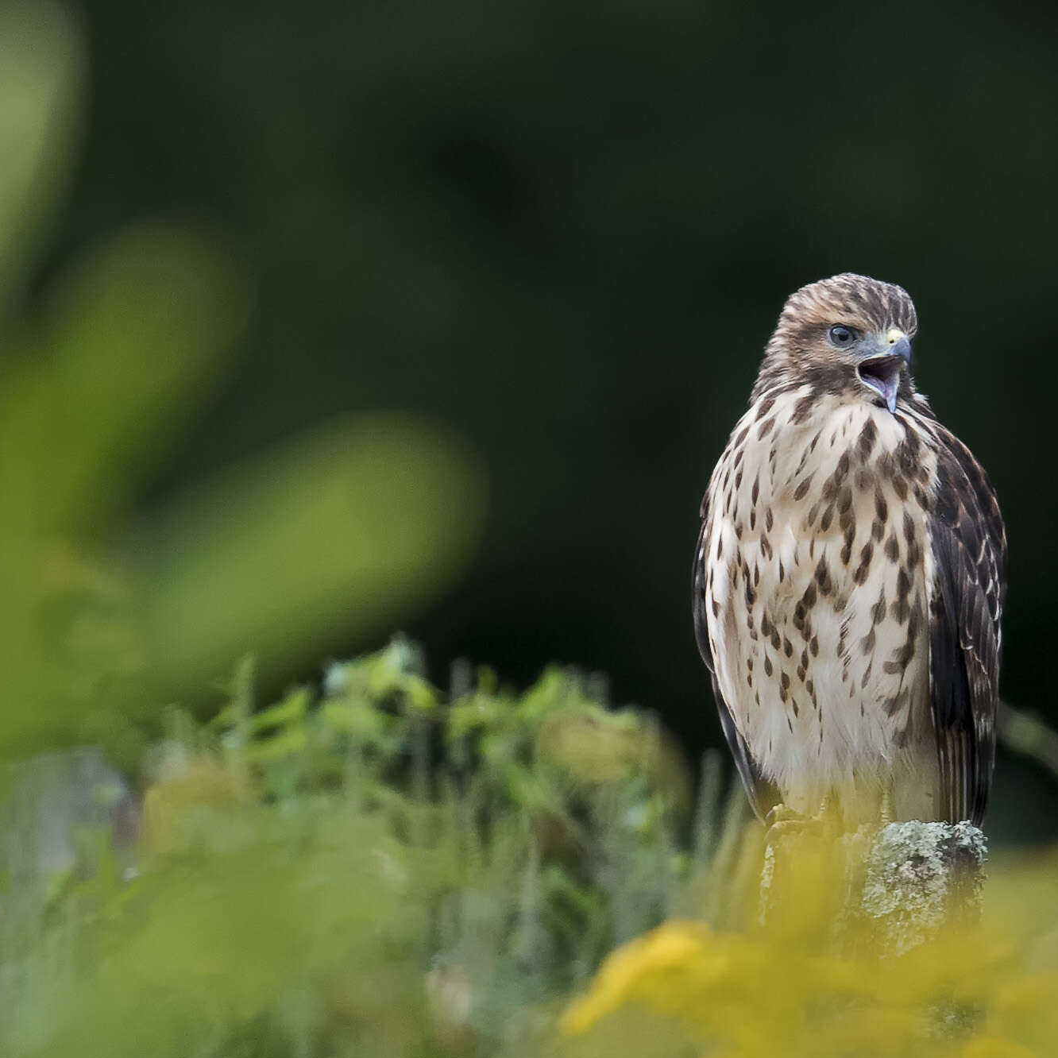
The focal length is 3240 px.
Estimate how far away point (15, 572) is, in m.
1.09
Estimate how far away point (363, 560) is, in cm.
108.4
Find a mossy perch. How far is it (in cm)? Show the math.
Pixel: (888, 880)
Edge pixels: (762, 887), (984, 874)
Span in the image = √((984 - 762)² + (887 - 874)²) = 222 px
True span ≈ 14.5 cm
Depth = focal length × true span / span in the image = 3240 × 14.5 / 222 = 211.6 cm
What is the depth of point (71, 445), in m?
1.07
